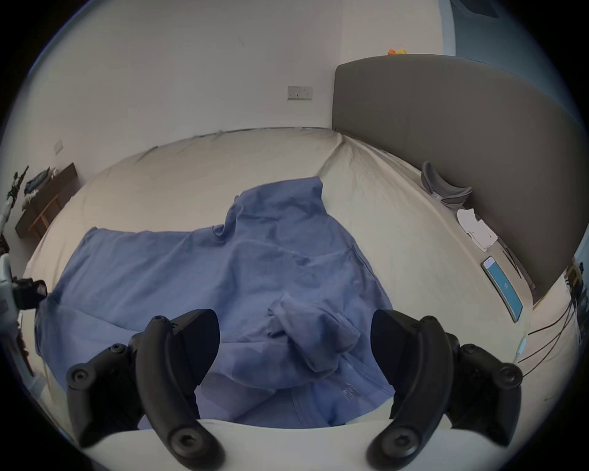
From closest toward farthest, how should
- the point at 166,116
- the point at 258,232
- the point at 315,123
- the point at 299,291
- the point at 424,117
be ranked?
the point at 299,291
the point at 258,232
the point at 424,117
the point at 166,116
the point at 315,123

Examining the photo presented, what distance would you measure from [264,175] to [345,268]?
326 millimetres

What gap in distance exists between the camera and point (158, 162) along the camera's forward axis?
59.8cm

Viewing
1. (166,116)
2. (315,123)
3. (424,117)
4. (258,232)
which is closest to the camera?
(258,232)

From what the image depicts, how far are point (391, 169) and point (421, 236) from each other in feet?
1.092

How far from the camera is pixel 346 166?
1.632 ft

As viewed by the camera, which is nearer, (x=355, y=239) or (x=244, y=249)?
(x=244, y=249)

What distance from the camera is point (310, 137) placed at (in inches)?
31.78

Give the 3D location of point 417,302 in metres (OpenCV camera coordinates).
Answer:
(0.162, 0.087, 0.182)

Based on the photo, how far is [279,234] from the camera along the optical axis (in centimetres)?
25.2

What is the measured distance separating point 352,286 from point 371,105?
921mm

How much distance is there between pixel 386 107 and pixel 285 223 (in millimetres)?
776

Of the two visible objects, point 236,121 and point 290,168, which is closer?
point 290,168

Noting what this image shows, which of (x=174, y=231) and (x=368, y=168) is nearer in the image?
(x=174, y=231)

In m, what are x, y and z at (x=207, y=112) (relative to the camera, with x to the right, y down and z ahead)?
(-0.573, -0.818, 0.868)

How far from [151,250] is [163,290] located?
9.1cm

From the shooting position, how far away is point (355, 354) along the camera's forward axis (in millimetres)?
143

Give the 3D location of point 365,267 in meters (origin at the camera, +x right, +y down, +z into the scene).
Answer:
(0.092, 0.040, 0.211)

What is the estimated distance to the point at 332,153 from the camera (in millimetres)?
579

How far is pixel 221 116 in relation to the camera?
3.022 feet

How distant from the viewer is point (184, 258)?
8.67 inches

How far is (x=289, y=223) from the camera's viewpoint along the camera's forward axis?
10.62 inches

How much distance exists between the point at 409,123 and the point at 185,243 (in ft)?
2.670
